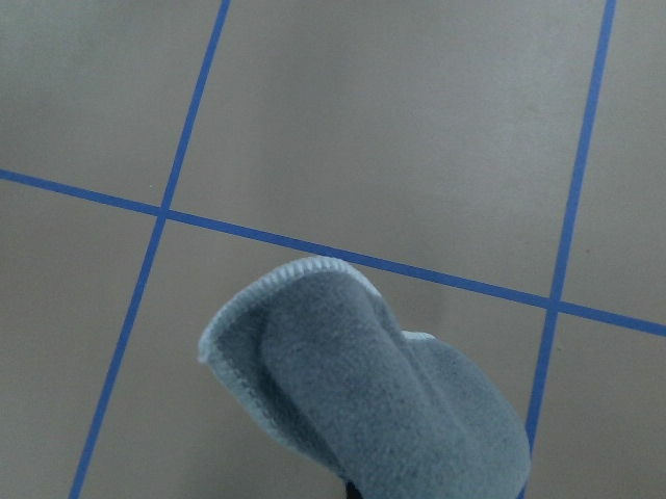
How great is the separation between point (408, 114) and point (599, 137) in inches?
7.35

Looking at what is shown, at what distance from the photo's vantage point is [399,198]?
0.482 metres

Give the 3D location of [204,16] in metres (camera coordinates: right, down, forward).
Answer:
(-0.151, -0.269, 0.558)

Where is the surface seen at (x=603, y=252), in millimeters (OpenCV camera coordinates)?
(249, 4, 445)

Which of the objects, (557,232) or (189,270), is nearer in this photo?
(557,232)

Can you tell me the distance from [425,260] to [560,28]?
28.1cm

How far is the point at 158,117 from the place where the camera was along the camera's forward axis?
1.767 ft

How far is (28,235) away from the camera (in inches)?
20.90

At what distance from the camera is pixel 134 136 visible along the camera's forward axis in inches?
21.18

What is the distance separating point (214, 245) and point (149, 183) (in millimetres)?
106

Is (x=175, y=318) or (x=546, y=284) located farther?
(x=175, y=318)

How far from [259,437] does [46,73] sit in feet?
1.604

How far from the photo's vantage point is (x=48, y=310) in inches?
20.03

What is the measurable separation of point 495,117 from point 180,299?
36.9cm

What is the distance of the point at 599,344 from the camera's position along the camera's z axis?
0.429 metres

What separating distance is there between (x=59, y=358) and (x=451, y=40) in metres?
0.527

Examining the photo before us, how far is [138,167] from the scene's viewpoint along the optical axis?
52.9 centimetres

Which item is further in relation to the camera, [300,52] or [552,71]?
[300,52]

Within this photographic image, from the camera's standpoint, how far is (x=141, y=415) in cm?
47.2

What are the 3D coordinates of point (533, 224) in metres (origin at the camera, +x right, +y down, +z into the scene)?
(0.190, -0.023, 0.459)

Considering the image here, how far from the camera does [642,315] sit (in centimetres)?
42.9
